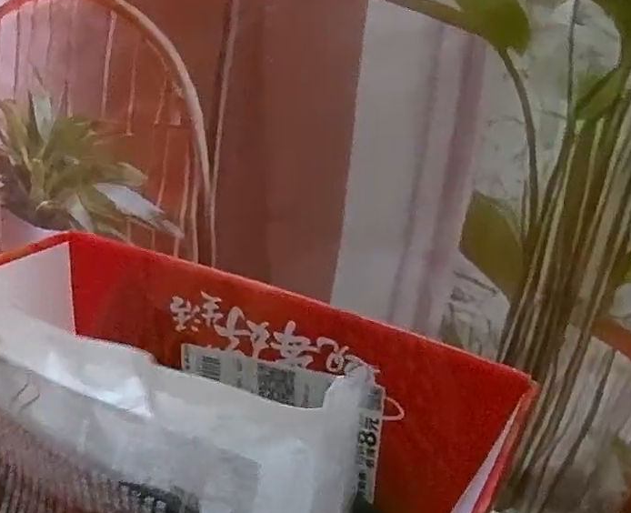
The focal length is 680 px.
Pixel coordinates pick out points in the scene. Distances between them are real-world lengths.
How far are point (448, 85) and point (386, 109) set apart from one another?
51 millimetres

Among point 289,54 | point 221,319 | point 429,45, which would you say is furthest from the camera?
point 289,54

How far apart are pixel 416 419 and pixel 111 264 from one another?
0.704 ft

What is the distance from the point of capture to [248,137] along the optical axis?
0.546 m

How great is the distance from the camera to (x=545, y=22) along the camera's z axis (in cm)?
42.6

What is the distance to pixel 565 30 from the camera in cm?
42.0

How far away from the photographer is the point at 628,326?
1.469 feet

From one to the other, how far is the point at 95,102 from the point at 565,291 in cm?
44.0

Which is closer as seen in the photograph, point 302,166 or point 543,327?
point 543,327

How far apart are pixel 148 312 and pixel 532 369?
0.289 meters

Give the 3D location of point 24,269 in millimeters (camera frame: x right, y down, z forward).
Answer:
(-181, 2, 401)

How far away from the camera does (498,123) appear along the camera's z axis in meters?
0.463

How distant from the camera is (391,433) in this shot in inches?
13.97

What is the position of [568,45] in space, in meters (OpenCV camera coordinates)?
(0.169, -0.150, 0.422)

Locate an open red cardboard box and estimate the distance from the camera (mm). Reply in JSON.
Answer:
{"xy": [455, 379], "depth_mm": 335}

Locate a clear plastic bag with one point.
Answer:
[55, 434]

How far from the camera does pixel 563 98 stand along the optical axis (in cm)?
43.4

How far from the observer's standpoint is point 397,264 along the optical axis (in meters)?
0.532

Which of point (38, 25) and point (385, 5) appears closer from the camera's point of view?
point (385, 5)
